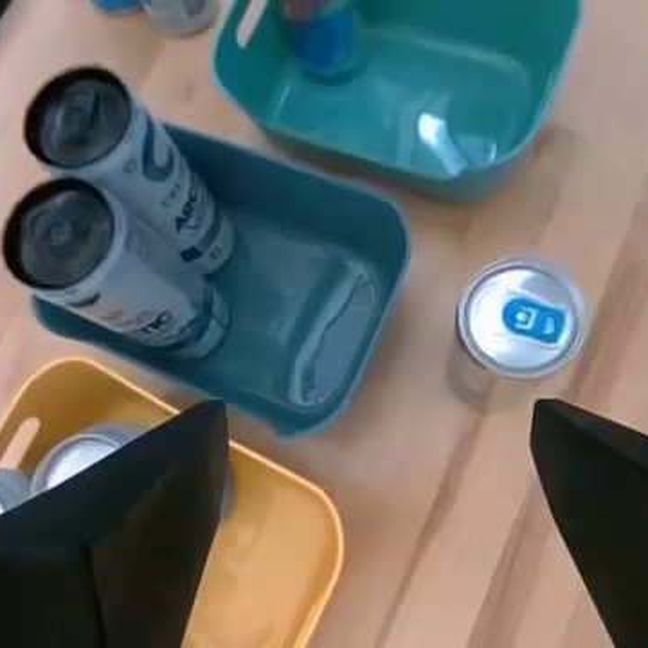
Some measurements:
<question>If you extend the line from the silver-and-blue soda can near (317, 27) through the silver-topped soda can near (98, 141) beyond the silver-topped soda can near (98, 141), does it keep heading right or left horizontally?</question>
<answer>Left</answer>
<question>Which way should the wrist camera pan, left or right, to bring the silver-topped soda can near (98, 141) to the middle of the image?</question>
<answer>Left</answer>
